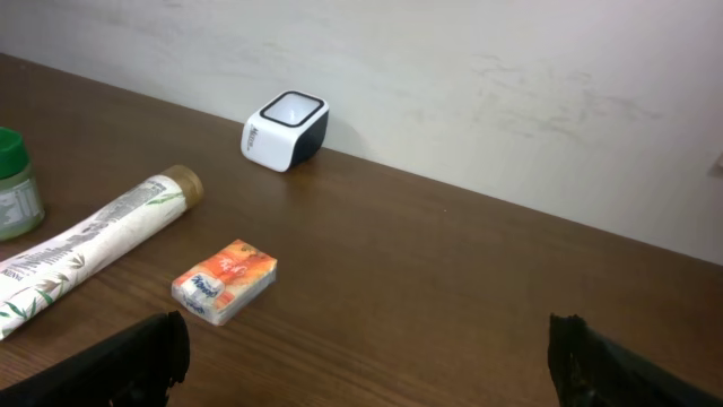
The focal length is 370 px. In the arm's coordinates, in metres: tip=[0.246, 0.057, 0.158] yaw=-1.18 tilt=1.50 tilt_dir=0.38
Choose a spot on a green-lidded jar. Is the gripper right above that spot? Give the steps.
Green-lidded jar: pixel (20, 205)
Going straight down, the gripper lands: below the image
Error right in the image ~ -0.279 m
Error up in the image ~ 0.209 m
Image right, in the arm's axes = (cos(yaw), sin(yaw)) = (cos(-1.18), sin(-1.18)) = (0.381, -0.925)
Image up, in the arm's axes = (-sin(yaw), cos(yaw)) = (0.925, 0.381)
Move = error right * image right + error up * image up = -0.279 * (0.381, -0.925) + 0.209 * (0.925, 0.381) = (0.087, 0.338) m
Goal = tip + move = (0.246, 0.057) + (0.087, 0.338) = (0.333, 0.395) m
Length of the move = sqrt(0.087**2 + 0.338**2) = 0.349 m
Lined up (within 0.02 m)? 0.349 >= 0.02, so no
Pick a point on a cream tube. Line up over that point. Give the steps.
Cream tube: pixel (51, 267)
Going straight down, the gripper lands: below the image
Error right in the image ~ -0.211 m
Error up in the image ~ 0.147 m
Image right, in the arm's axes = (cos(yaw), sin(yaw)) = (cos(-1.18), sin(-1.18)) = (0.381, -0.925)
Image up, in the arm's axes = (-sin(yaw), cos(yaw)) = (0.925, 0.381)
Move = error right * image right + error up * image up = -0.211 * (0.381, -0.925) + 0.147 * (0.925, 0.381) = (0.056, 0.251) m
Goal = tip + move = (0.246, 0.057) + (0.056, 0.251) = (0.302, 0.308) m
Length of the move = sqrt(0.056**2 + 0.251**2) = 0.257 m
Already lined up (within 0.02 m)? 0.257 >= 0.02, so no
